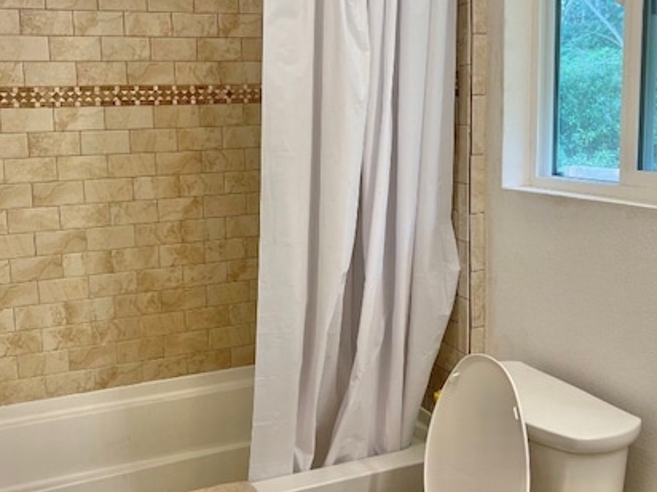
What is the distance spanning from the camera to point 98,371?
2.64m

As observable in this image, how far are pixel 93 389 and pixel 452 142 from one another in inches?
64.1

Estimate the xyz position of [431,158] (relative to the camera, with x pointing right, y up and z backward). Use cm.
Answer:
(30, 26, -205)

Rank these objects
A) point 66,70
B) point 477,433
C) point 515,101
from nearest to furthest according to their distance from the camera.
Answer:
1. point 477,433
2. point 515,101
3. point 66,70

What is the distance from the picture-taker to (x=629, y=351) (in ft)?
5.53

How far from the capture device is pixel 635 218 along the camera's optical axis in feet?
5.31

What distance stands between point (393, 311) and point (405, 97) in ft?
2.06

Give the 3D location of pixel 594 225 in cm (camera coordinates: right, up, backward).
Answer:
(65, 5, -173)

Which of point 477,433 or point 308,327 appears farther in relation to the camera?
point 308,327

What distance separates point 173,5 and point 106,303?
3.77ft

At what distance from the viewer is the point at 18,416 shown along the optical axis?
8.23 ft

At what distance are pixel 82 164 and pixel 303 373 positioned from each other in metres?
1.15

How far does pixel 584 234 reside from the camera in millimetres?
1764

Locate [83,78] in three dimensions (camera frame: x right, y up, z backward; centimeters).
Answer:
(-88, 60, -243)

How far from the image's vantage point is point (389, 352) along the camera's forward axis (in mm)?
2131

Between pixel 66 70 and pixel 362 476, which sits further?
pixel 66 70

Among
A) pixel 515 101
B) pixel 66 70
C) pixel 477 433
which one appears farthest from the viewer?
pixel 66 70

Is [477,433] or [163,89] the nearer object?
[477,433]

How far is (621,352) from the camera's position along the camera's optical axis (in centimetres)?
171

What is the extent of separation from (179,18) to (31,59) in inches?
21.8

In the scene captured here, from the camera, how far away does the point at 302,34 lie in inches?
71.0

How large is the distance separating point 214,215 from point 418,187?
0.98 meters

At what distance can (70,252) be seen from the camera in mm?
2524
